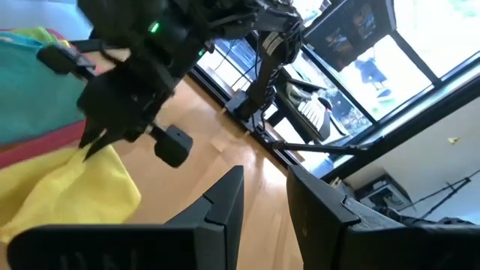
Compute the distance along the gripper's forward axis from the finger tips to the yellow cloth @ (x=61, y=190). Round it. 0.15 m
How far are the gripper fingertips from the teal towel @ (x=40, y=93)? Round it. 0.37 m
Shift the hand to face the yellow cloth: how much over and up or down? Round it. Left 0.23 m; down 0.10 m
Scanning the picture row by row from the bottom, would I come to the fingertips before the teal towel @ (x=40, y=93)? Yes
